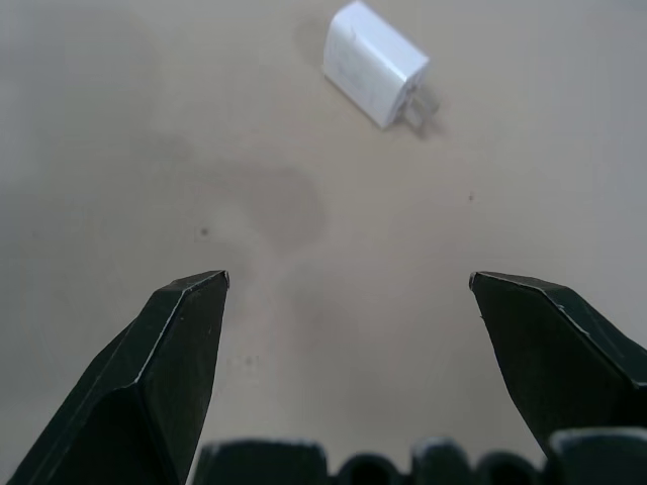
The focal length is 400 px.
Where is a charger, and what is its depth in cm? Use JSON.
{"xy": [374, 63], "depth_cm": 18.5}
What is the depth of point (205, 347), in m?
0.084
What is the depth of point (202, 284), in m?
0.084
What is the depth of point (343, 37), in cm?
18.7
